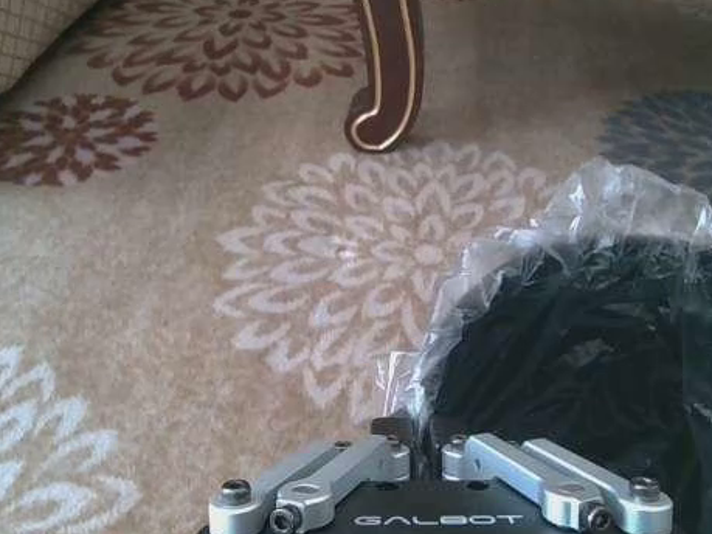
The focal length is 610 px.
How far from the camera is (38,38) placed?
868mm

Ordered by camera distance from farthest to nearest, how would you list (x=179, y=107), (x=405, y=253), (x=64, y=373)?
(x=179, y=107)
(x=405, y=253)
(x=64, y=373)

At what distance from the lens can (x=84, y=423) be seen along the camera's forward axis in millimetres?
520

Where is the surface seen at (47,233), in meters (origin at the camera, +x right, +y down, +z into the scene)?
(-0.338, -0.036, 0.690)

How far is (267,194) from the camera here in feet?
2.430

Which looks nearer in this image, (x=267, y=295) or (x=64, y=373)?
(x=64, y=373)

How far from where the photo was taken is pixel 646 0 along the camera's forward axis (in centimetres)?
119.0

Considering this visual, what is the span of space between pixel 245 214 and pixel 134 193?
14.1cm

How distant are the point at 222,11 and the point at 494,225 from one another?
694 millimetres

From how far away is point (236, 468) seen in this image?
0.490 m

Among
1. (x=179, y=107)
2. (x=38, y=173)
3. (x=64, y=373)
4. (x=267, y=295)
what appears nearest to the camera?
(x=64, y=373)

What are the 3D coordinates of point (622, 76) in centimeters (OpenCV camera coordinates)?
(42.7, -30.4, 96.4)

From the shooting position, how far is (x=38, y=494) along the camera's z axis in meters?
0.475

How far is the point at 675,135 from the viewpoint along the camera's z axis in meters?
0.843

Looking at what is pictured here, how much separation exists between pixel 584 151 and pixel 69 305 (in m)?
0.652

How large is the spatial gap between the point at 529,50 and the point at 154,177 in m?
0.651

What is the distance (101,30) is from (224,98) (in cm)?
31.5

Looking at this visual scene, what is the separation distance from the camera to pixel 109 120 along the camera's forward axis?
0.853 metres

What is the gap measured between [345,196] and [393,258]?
0.119 m

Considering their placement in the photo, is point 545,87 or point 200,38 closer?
point 545,87

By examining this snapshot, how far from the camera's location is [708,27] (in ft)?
3.626

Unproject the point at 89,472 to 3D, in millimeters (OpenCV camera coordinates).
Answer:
(-210, 163, 488)

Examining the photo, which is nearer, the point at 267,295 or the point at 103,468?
the point at 103,468
